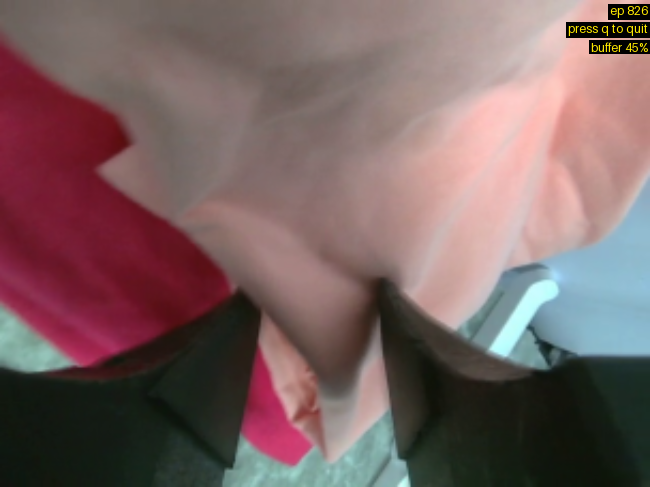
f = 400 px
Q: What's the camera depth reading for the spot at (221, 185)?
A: about 0.110 m
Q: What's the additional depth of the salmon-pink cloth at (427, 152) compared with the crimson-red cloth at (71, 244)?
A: about 0.030 m
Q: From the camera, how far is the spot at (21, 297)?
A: about 0.106 m
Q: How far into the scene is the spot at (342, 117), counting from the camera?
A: about 0.117 m
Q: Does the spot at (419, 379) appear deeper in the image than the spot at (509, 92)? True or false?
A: false
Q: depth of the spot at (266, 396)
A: about 0.171 m
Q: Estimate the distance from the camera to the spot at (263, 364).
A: about 0.162 m
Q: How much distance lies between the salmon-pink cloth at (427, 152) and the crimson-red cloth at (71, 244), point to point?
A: about 0.111 m
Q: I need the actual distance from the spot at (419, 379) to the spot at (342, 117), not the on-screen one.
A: about 0.076 m
